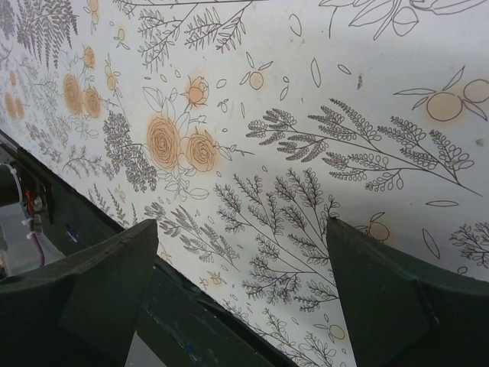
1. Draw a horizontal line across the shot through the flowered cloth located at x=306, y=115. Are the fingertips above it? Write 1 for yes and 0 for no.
0.
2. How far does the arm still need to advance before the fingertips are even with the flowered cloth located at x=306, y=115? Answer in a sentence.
In the gripper's forward direction, the gap from the tips to the flowered cloth located at x=306, y=115 measures 4.2 centimeters.
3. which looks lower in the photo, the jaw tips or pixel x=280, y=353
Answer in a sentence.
In the photo, pixel x=280, y=353 appears lower than the jaw tips.
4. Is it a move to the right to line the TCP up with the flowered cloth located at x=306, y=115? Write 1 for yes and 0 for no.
1
